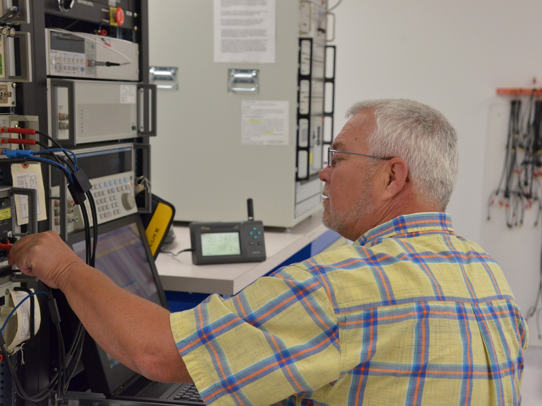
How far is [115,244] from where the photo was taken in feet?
5.05

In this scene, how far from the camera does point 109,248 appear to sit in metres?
1.50

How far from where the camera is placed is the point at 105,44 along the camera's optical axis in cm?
145

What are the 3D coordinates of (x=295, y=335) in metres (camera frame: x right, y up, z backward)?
(0.04, -0.21, -0.89)

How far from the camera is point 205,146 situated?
250cm

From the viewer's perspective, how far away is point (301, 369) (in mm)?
865

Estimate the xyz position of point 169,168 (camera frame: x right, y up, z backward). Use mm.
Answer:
(-461, 158, -2539)

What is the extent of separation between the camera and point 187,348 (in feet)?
2.97

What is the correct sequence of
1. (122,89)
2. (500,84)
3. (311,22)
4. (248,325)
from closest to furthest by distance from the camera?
(248,325), (122,89), (311,22), (500,84)

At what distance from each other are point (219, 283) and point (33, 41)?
0.96 meters

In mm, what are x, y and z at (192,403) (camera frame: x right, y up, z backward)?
(-181, -463, -1296)

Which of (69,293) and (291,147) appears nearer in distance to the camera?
(69,293)

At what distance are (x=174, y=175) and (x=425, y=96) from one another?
2273mm

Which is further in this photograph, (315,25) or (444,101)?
(444,101)

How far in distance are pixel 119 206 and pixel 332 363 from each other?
35.8 inches

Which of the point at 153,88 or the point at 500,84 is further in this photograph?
the point at 500,84

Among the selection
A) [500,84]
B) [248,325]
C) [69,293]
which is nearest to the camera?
[248,325]

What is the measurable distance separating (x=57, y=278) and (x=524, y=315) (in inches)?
147

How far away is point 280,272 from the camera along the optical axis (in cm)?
96

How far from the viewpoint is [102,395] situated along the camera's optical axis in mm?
1330

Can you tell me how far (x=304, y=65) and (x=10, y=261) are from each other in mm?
1672

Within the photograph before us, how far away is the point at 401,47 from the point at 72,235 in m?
3.28

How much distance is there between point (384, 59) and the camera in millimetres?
4098
